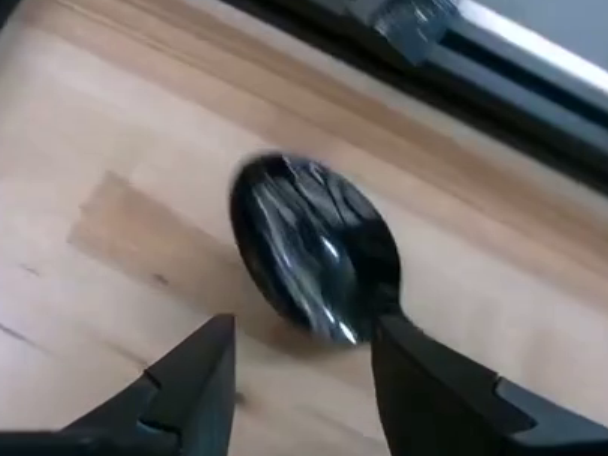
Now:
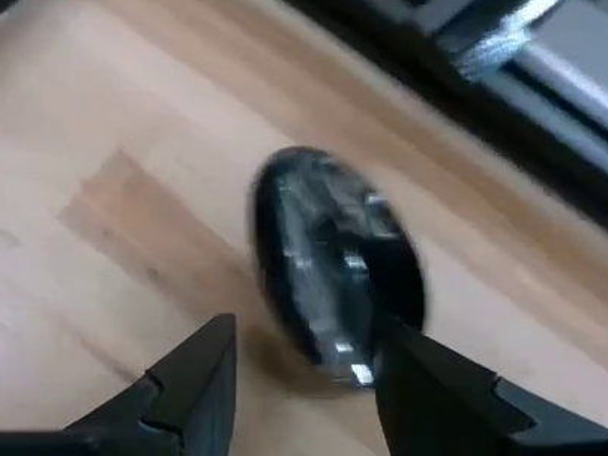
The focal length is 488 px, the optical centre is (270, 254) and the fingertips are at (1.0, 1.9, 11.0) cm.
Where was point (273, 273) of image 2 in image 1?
[264, 270]
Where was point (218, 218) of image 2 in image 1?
[208, 220]
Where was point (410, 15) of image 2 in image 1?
[348, 5]
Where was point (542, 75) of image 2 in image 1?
[483, 41]
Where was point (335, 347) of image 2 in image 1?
[327, 319]
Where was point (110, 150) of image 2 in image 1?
[98, 174]
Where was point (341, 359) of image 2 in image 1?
[333, 327]
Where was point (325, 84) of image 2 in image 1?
[286, 80]
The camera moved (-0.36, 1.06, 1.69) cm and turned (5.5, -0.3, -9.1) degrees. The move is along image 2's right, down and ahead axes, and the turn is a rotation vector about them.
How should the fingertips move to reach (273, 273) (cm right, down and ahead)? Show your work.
Match in image 1: (264, 270)
Lens distortion: small
Without the rotation = (264, 270) rotated by (-5.5, 0.3, 9.1) degrees = (260, 316)
Parallax in y = 316 - 273 = 43 px
Pixels from centre = 316 - 254 = 62 px
Depth = (focal length * move down - pixels from centre * move ahead) / parallax = (488 * 1.06 - 62 * 1.69) / 43 = (517.28 - 104.78) / 43 = 412.5 / 43 = 9.6 cm
Right of the camera = (x - centre x) * depth / focal length = (273 - 270) * 9.6 / 488 = 0.1 cm
Down from the camera = (y - centre y) * depth / focal length = (273 - 254) * 9.6 / 488 = 0.4 cm
From the fingertips = (right, down, depth) - fingertips = (0.1, 0.4, 9.6) - (1.0, 1.9, 11.0) = (-0.9, -1.5, -1.4) cm
Would the fingertips close on that exact spot? no
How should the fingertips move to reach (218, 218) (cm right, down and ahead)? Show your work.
Match in image 1: (208, 220)
Lens distortion: small
Without the rotation = (208, 220) rotated by (-5.5, 0.3, 9.1) degrees = (213, 258)
Parallax in y = 258 - 218 = 40 px
Pixels from centre = 258 - 254 = 4 px
Depth = (focal length * move down - pixels from centre * move ahead) / parallax = (488 * 1.06 - 4 * 1.69) / 40 = (517.28 - 6.76) / 40 = 510.52 / 40 = 12.8 cm
Right of the camera = (x - centre x) * depth / focal length = (218 - 270) * 12.8 / 488 = -1.4 cm
Down from the camera = (y - centre y) * depth / focal length = (218 - 254) * 12.8 / 488 = -0.9 cm
From the fingertips = (right, down, depth) - fingertips = (-1.4, -0.9, 12.8) - (1.0, 1.9, 11.0) = (-2.4, -2.8, 1.8) cm
Would the fingertips close on that exact spot? no
